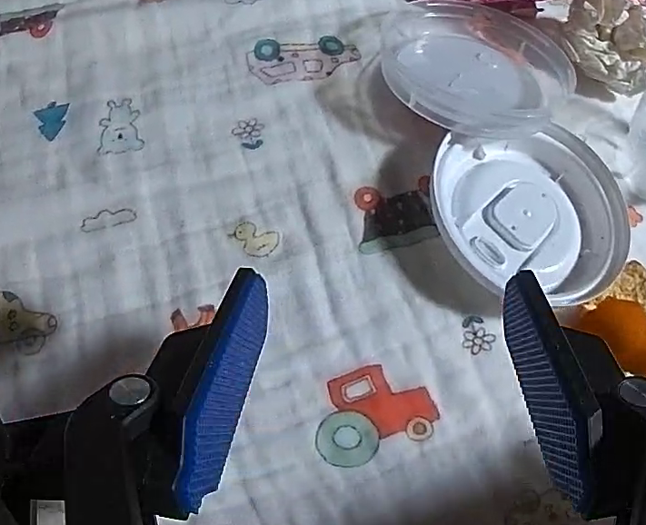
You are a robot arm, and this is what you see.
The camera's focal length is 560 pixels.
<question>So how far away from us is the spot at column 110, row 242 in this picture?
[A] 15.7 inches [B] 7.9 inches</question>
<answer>B</answer>
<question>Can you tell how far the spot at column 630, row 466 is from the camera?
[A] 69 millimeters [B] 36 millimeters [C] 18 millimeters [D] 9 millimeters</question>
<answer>A</answer>
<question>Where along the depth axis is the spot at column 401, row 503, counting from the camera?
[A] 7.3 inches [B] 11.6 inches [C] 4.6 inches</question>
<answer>A</answer>
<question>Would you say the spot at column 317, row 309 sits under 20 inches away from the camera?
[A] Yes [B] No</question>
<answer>A</answer>
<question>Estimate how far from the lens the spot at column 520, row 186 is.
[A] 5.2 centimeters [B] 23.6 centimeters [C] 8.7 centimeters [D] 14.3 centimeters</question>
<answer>B</answer>
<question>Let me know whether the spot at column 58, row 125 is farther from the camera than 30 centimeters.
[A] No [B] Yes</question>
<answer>A</answer>
